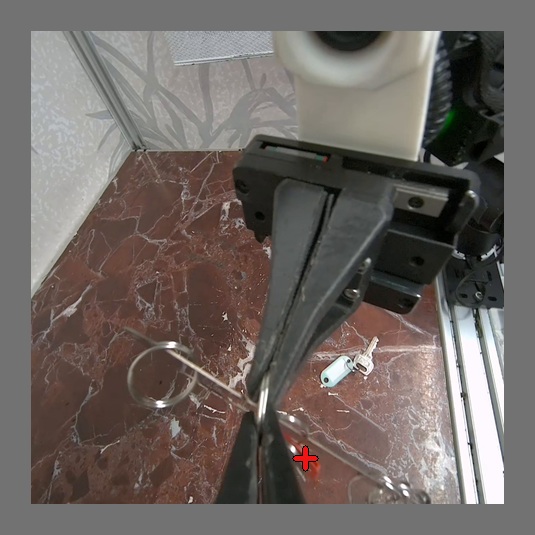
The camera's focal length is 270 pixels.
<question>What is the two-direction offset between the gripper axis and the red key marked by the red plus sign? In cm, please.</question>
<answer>right by 5.5, down by 24.2</answer>
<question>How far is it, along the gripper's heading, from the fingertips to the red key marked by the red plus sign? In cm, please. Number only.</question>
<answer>13.3</answer>
